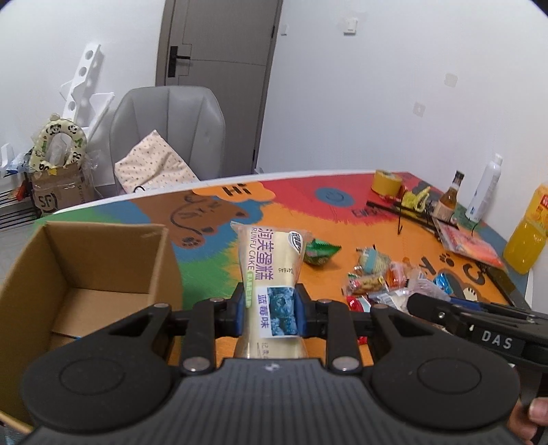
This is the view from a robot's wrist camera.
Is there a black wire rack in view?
no

Find the cardboard box. Give the pixel, then the depth in meters. If it isn't there, say 'null'.
<85, 274>, 0.236 meters

Say the depth of the grey padded chair. [meters]
If it isn't there, say 'null'.
around 0.933 meters

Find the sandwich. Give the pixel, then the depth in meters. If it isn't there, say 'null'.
null

